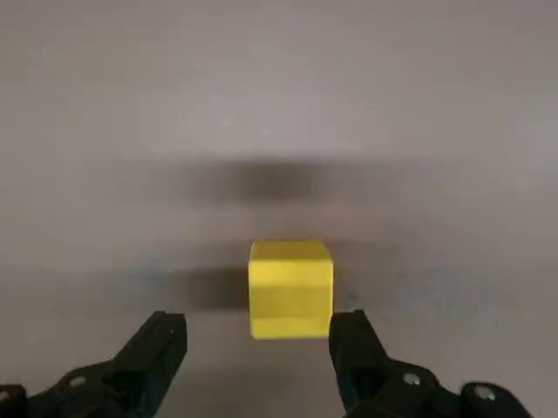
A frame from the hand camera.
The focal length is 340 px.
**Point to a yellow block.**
column 291, row 289

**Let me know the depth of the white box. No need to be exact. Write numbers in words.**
no white box in view

